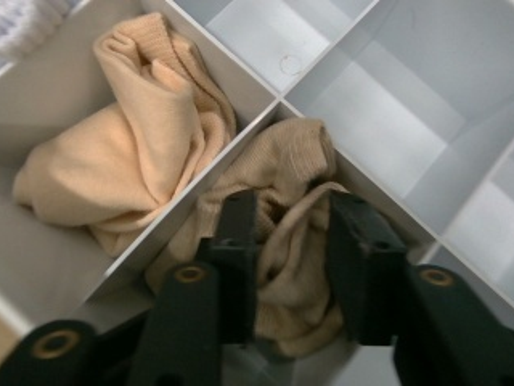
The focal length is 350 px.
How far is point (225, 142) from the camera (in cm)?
12.5
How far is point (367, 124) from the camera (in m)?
0.161
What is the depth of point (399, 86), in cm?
16.5
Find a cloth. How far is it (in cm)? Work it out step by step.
Position in the image: (101, 177)
Edge pixels: (47, 220), (197, 53)
Size in the image = √((197 - 47)² + (220 - 53)²) = 224 px
Real size ≈ 7.1 cm
Distance = focal length × real size / size in the image = 350 × 7.1 / 224 = 11.1 cm
